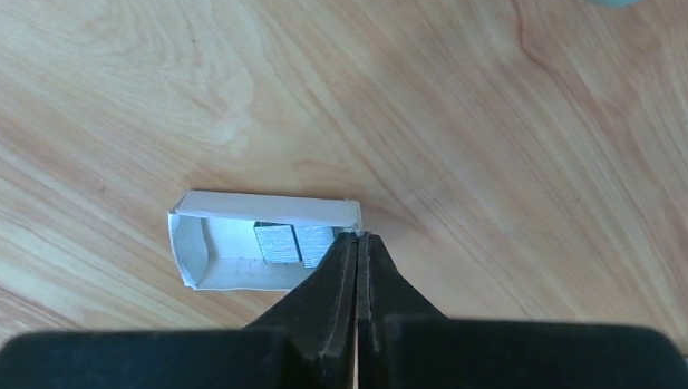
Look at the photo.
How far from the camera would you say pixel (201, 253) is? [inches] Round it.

About 6 in.

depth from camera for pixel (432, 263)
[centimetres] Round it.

About 18 cm.

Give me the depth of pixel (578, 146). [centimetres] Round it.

About 15 cm.

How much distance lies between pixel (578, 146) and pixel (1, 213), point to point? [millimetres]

About 185 mm.

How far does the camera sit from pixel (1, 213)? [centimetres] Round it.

About 15 cm.

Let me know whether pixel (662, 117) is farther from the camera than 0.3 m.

No.

